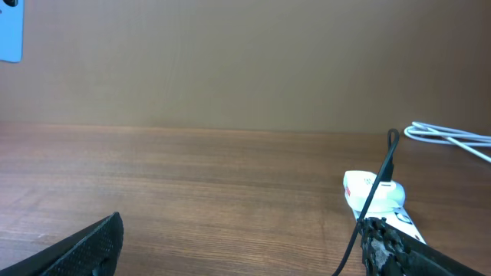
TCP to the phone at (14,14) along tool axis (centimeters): 18
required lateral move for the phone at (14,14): left
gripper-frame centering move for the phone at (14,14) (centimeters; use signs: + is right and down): [-21, -8]
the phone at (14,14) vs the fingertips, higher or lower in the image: higher
